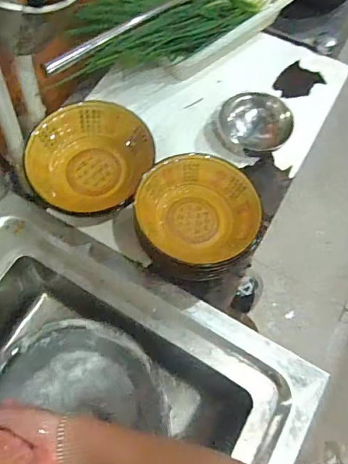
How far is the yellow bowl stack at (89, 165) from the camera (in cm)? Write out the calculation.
Edge pixels: (23, 158), (155, 158)
Real size ≈ 21.3 cm
Apparent size = 155 − 23 = 132 px
Focal length ≈ 430 px
Depth = focal length × real size / apparent size = 430 × 21.3 / 132 = 69.4 cm
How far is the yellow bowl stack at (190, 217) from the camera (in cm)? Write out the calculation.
Edge pixels: (133, 214), (263, 214)
Real size ≈ 19.0 cm
Apparent size = 263 − 133 = 130 px
Depth = focal length × real size / apparent size = 430 × 19.0 / 130 = 62.8 cm
